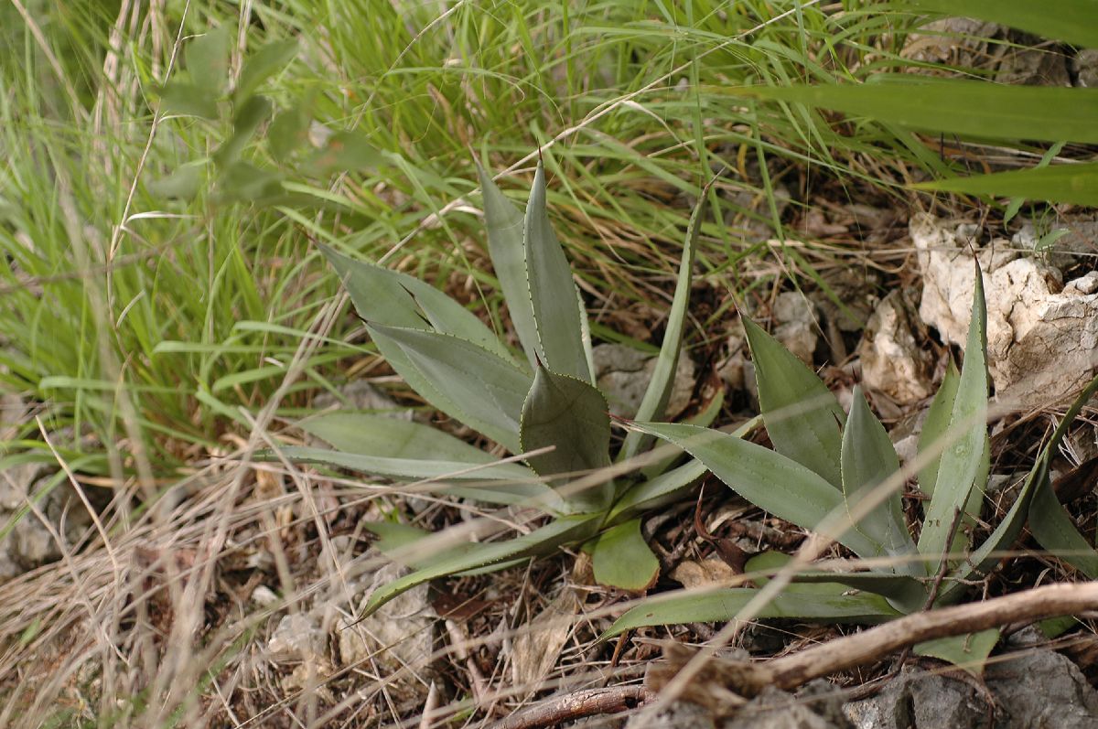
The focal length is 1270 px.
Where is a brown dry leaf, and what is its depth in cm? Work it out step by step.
Location: (543, 641)
Endpoints: (517, 685), (572, 590)
Span in the image = √((572 − 517)² + (685 − 590)²) = 110 px
Physical span ≈ 9.0 cm
Depth = focal length × physical span ÷ span in the image = 1270 × 9.0 ÷ 110 = 103.9 cm
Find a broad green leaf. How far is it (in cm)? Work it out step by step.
Location: (741, 597)
Endpoints: (598, 637), (890, 606)
Span in the image = √((890 − 598)² + (637 − 606)²) = 294 px
Physical span ≈ 20.3 cm
Depth = focal length × physical span ÷ span in the image = 1270 × 20.3 ÷ 294 = 87.7 cm
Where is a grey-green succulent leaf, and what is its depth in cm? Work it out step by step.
Location: (961, 434)
Endpoints: (939, 553), (978, 266)
Span in the image = √((978 − 939)² + (553 − 266)²) = 290 px
Physical span ≈ 20.1 cm
Depth = focal length × physical span ÷ span in the image = 1270 × 20.1 ÷ 290 = 88.0 cm
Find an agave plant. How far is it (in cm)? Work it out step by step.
Location: (510, 404)
Endpoints: (328, 250), (628, 588)
Span in the image = √((628 − 328)² + (588 − 250)²) = 452 px
Physical span ≈ 36.9 cm
Depth = focal length × physical span ÷ span in the image = 1270 × 36.9 ÷ 452 = 103.7 cm
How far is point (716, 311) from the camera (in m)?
1.228
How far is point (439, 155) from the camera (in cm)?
128.9
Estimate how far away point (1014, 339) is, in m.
1.023
